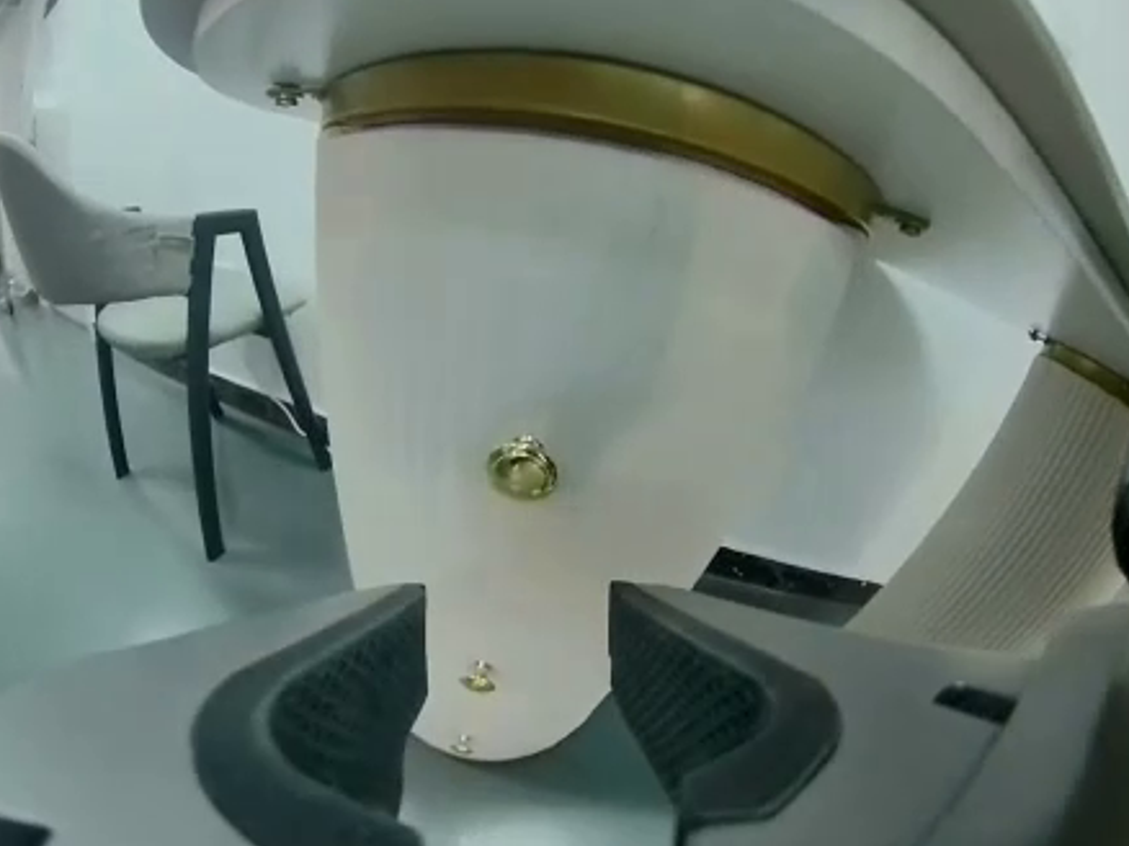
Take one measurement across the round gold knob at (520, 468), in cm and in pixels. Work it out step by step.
Actual size ≈ 2.9 cm
Endpoints: (488, 468), (555, 468)
Apparent size = 555 - 488 = 67 px
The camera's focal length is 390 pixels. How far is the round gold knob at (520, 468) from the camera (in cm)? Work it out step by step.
Depth = focal length * actual size / apparent size = 390 * 2.9 / 67 = 16.9 cm
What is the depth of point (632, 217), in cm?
12.1
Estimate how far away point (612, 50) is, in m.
0.094
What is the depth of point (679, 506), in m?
0.169
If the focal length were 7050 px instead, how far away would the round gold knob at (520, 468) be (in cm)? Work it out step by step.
Depth = focal length * actual size / apparent size = 7050 * 2.9 / 67 = 305.1 cm
